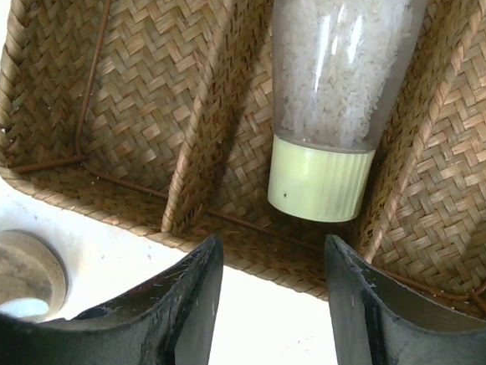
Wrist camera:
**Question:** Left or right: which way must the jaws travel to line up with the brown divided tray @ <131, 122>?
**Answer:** Left

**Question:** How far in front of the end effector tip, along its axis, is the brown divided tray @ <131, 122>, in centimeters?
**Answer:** Approx. 8.3 centimeters

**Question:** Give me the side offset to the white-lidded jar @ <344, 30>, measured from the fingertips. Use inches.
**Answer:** 1.1 inches right

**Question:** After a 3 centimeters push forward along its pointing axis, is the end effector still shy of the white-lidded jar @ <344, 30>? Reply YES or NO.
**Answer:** YES

